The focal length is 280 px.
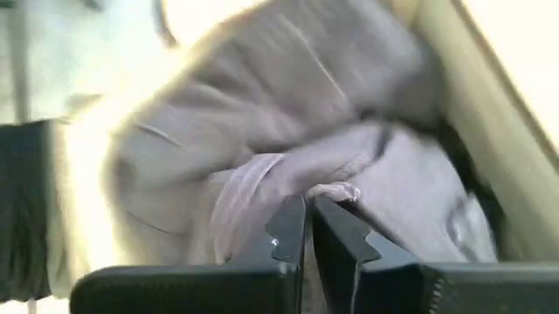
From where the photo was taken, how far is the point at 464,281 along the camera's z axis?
0.04 meters

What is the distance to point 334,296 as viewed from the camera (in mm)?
76

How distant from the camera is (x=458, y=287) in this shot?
3.6 cm

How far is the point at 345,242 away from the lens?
0.221 ft

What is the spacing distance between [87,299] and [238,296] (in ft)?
0.07

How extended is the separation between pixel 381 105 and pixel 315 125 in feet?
0.14

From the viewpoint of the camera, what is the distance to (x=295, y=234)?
0.07m

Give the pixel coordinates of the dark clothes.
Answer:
(288, 131)

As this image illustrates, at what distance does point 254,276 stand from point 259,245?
3.2 centimetres

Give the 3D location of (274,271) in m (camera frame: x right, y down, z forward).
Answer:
(-0.001, 0.014, 0.035)

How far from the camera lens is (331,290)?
0.08 meters

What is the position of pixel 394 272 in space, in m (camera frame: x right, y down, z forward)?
(0.018, 0.018, 0.044)

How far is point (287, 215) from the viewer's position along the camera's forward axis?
0.09m

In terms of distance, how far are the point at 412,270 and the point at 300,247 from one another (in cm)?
3.2

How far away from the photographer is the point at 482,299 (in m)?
0.04
